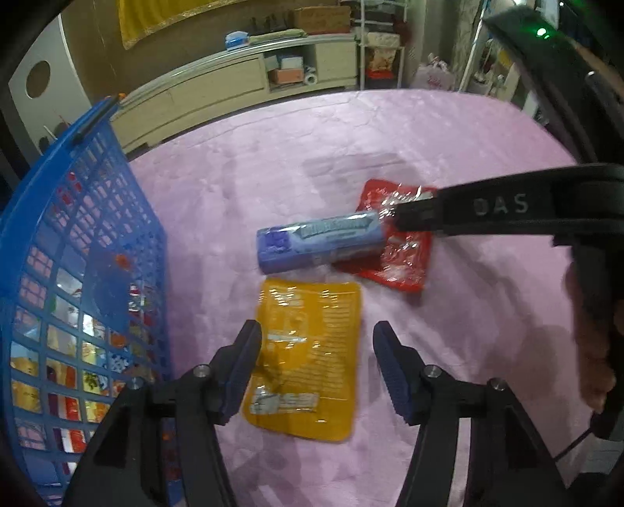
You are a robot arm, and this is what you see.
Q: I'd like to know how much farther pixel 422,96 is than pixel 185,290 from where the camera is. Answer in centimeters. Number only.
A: 15.0
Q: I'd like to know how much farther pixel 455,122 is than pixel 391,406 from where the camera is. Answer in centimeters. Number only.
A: 14.6
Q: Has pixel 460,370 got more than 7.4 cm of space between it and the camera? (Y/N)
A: Y
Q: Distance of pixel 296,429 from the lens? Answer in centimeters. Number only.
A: 10.0
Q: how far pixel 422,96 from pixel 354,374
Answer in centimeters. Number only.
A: 41.2
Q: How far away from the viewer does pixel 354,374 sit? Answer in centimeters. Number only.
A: 11.2
